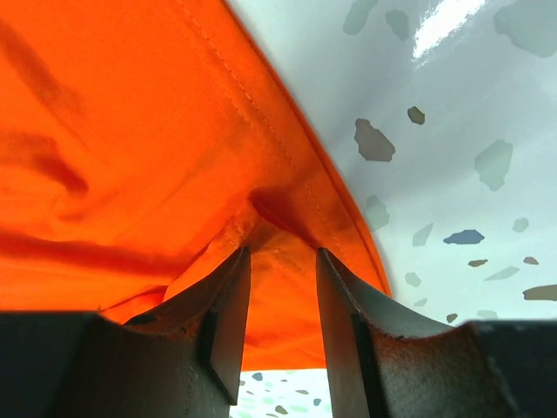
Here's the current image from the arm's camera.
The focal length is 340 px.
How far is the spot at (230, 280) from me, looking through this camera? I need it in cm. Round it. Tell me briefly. Close to 10 cm.
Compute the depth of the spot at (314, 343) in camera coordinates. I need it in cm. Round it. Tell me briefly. Approximately 21 cm.
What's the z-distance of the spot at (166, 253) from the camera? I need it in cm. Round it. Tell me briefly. It's 19 cm away.
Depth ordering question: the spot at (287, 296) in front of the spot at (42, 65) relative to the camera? no
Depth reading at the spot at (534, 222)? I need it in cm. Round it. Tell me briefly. Estimated at 14 cm.
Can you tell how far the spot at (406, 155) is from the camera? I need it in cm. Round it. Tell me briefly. The camera is 13 cm from the spot at (406, 155).
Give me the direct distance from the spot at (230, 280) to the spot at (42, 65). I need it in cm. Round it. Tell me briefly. About 11 cm.
